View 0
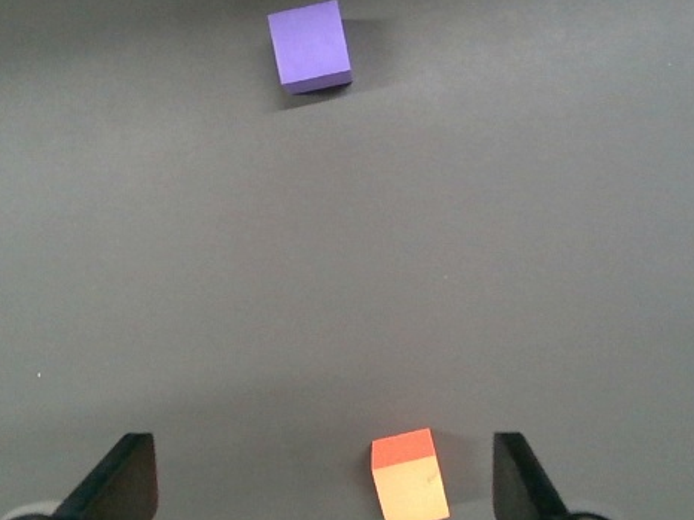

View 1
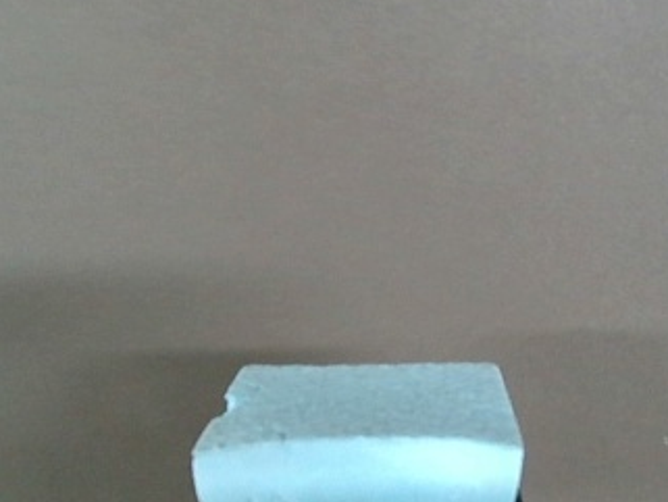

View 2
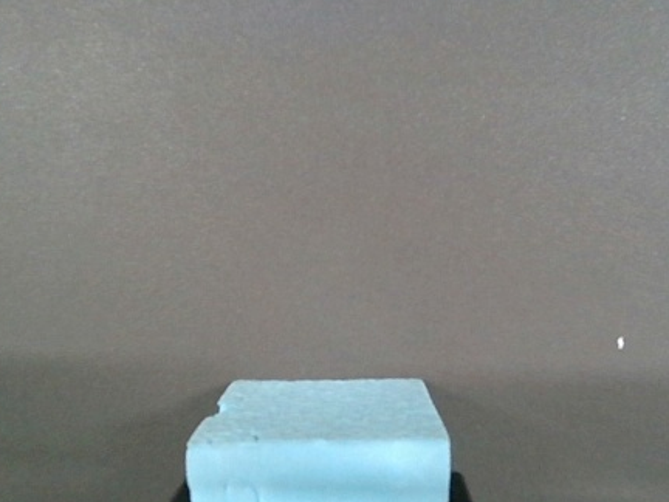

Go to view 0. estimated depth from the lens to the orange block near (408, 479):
54.5 cm.
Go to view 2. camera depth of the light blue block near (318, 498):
12.6 cm.
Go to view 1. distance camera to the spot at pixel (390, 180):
29.4 cm.
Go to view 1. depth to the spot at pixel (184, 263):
29.8 cm.
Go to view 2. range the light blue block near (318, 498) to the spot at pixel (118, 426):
8.7 cm.
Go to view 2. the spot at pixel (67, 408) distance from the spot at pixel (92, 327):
2.7 cm.
